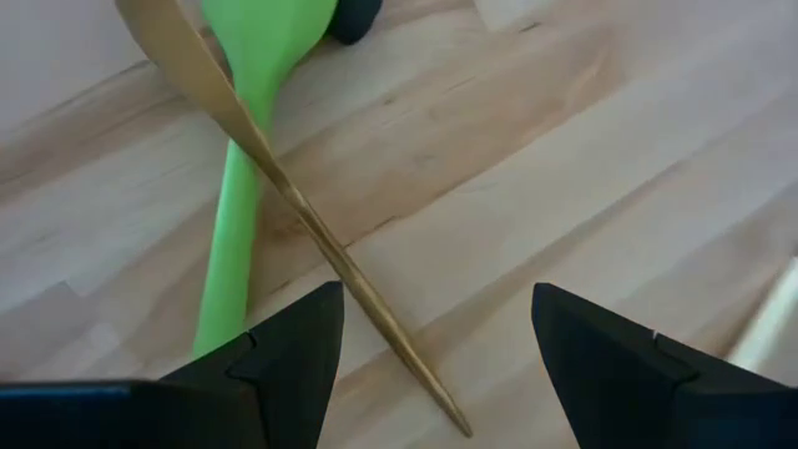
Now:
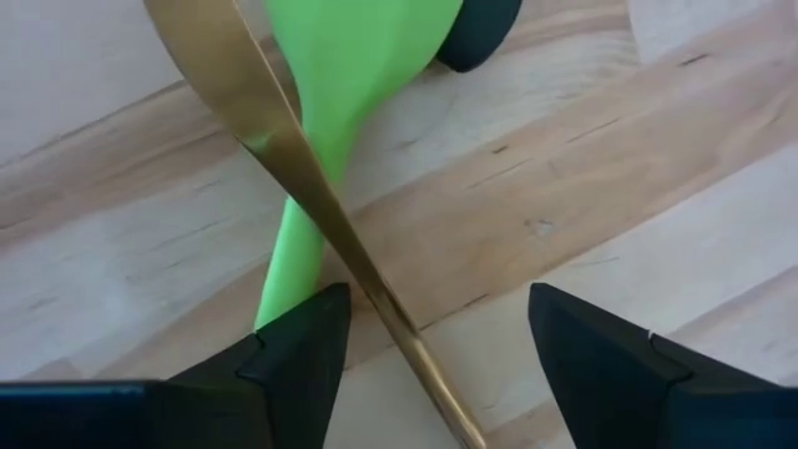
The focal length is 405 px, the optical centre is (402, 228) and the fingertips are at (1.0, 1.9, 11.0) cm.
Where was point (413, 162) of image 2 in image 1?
[322, 115]
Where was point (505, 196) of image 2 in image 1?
[398, 138]
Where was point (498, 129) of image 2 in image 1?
[384, 86]
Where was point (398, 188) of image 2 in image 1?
[313, 136]
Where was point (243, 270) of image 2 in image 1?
[197, 201]
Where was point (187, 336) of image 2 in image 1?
[159, 260]
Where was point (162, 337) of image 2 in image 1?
[140, 259]
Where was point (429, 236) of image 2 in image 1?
[342, 172]
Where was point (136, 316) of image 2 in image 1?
[119, 244]
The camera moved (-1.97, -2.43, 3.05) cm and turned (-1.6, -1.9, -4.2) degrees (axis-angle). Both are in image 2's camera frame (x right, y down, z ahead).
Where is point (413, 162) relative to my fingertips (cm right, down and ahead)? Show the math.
Match in image 1: (322, 115)
Lens distortion: small
With the camera's turn undone = (322, 115) rotated by (1.6, 1.9, 4.2) degrees = (344, 98)
Disparity in x = 344 - 413 = -69 px
Pixels from centre = 344 - 402 = -58 px
Depth = (focal length * move right - pixels from centre * move ahead) / disparity = (405 * (-1.97) - (-58) * 3.05) / (-69) = (-797.85 - (-176.9)) / (-69) = -620.95 / (-69) = 9.0 cm
Right of the camera = (x - centre x) * depth / focal length = (413 - 402) * 9.0 / 405 = 0.2 cm
Down from the camera = (y - centre y) * depth / focal length = (162 - 228) * 9.0 / 405 = -1.5 cm
Offset = (right, down, depth) - fingertips = (0.2, -1.5, 9.0) - (1.0, 1.9, 11.0) = (-0.8, -3.4, -2.0) cm
Would the fingertips close on that exact spot? no
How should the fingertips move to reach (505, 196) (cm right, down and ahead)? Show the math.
Match in image 1: (398, 138)
Lens distortion: small
With the camera's turn undone = (398, 138) rotated by (1.6, 1.9, 4.2) degrees = (419, 126)
Disparity in x = 419 - 505 = -86 px
Pixels from centre = 419 - 402 = 17 px
Depth = (focal length * move right - pixels from centre * move ahead) / disparity = (405 * (-1.97) - 17 * 3.05) / (-86) = (-797.85 - 51.85) / (-86) = -849.7 / (-86) = 9.9 cm
Right of the camera = (x - centre x) * depth / focal length = (505 - 402) * 9.9 / 405 = 2.5 cm
Down from the camera = (y - centre y) * depth / focal length = (196 - 228) * 9.9 / 405 = -0.8 cm
Offset = (right, down, depth) - fingertips = (2.5, -0.8, 9.9) - (1.0, 1.9, 11.0) = (1.5, -2.7, -1.1) cm
Would the fingertips close on that exact spot? no
